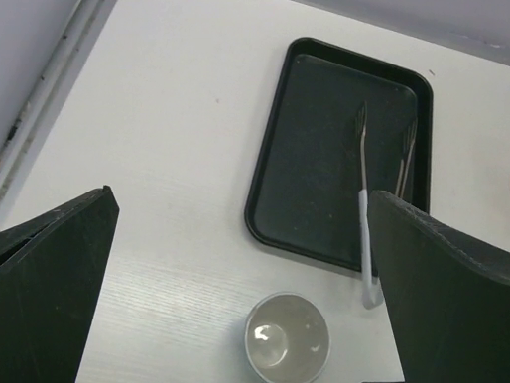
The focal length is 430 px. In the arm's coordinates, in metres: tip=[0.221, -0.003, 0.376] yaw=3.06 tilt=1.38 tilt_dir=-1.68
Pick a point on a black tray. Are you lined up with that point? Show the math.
Black tray: at (302, 206)
Going straight down, the gripper lands at: (191, 321)
Error right in the picture ≈ 0.131 m
Error up in the picture ≈ 0.146 m
Picture right, in the arm's axes = (cos(yaw), sin(yaw)) = (cos(3.06), sin(3.06)) = (-0.997, 0.082)
Picture up, in the arm's axes = (-sin(yaw), cos(yaw)) = (-0.082, -0.997)
Move = error right × picture right + error up × picture up = 0.131 × (-0.997, 0.082) + 0.146 × (-0.082, -0.997) = (-0.143, -0.135) m
New position = tip + move = (0.221, -0.003) + (-0.143, -0.135) = (0.078, -0.138) m
Length of the move = √((-0.143)² + (-0.135)²) = 0.197 m
Lined up (within 0.02 m)? 0.197 ≥ 0.02, so no
